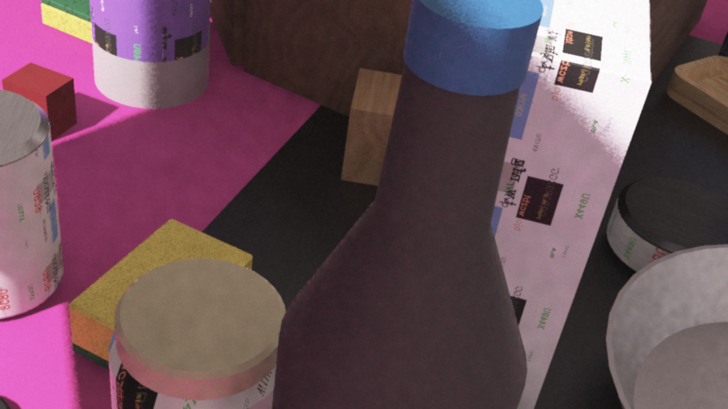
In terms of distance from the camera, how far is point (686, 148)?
750 mm

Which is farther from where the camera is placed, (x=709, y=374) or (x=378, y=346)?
(x=709, y=374)

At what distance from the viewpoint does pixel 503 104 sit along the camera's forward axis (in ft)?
0.715

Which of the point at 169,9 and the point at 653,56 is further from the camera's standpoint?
the point at 653,56

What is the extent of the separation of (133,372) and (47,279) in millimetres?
208

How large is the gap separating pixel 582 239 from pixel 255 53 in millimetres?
389

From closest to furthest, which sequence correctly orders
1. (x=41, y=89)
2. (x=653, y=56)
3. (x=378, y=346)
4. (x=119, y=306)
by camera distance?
(x=378, y=346) → (x=119, y=306) → (x=41, y=89) → (x=653, y=56)

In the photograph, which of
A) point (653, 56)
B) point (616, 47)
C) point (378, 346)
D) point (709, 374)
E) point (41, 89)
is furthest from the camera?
point (653, 56)

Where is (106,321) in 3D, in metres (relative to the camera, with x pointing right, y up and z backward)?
(-0.131, -0.060, -0.475)

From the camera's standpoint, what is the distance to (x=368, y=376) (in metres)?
0.250

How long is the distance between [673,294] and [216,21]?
0.444m

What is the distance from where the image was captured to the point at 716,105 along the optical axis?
0.777m

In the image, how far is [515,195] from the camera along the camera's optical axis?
0.424 metres

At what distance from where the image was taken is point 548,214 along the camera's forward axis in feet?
1.398

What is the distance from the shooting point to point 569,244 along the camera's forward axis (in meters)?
0.433

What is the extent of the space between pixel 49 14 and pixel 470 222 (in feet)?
2.062

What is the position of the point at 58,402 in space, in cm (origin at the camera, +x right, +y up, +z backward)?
(-15.7, -10.2, -47.9)

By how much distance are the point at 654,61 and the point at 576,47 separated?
1.389 ft

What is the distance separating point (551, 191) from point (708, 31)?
60.7cm

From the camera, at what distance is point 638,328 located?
54.1 cm

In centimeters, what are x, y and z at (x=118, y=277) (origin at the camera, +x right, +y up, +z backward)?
(-13.2, -4.0, -50.1)

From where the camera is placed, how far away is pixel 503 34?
0.667 feet

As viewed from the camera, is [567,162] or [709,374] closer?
[567,162]
